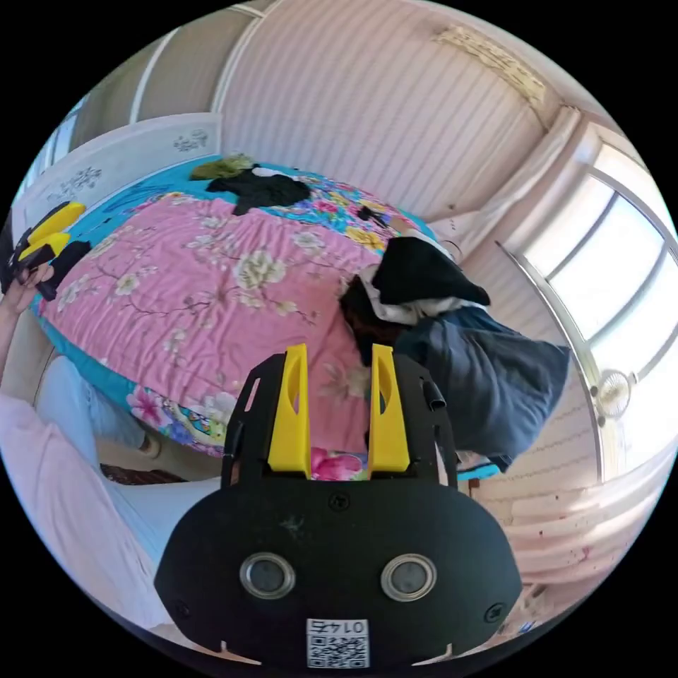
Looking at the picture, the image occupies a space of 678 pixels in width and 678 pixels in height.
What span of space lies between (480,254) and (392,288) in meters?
1.701

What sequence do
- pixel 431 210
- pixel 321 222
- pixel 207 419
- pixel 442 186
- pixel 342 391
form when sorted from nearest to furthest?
pixel 207 419 < pixel 342 391 < pixel 321 222 < pixel 442 186 < pixel 431 210

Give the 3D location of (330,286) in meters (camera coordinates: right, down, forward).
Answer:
(-0.030, -0.175, 0.557)

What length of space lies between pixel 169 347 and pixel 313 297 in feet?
1.190

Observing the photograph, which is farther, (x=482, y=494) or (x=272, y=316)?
(x=482, y=494)

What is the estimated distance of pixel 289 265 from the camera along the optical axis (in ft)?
1.809

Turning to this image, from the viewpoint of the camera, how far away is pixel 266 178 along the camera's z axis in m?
0.861

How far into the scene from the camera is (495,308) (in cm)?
128.7

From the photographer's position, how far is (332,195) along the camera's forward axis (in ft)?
3.431

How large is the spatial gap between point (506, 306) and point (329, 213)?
1.432 meters

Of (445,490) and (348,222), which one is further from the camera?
(348,222)

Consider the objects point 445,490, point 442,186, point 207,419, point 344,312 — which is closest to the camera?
point 445,490

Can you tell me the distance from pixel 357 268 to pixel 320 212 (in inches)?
18.32

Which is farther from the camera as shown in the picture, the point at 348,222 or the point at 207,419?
the point at 348,222

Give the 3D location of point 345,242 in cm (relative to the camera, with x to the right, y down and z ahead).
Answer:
(2.1, -42.4, 74.3)

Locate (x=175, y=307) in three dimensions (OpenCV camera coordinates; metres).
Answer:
(-0.383, -0.090, 0.359)

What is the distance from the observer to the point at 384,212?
1.189 meters

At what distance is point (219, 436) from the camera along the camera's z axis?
0.305 meters

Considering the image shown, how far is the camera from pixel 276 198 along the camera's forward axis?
775 millimetres

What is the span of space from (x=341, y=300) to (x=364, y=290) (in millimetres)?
77

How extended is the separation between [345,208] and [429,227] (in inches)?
35.73

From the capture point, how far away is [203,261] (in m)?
0.459

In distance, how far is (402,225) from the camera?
118.0cm
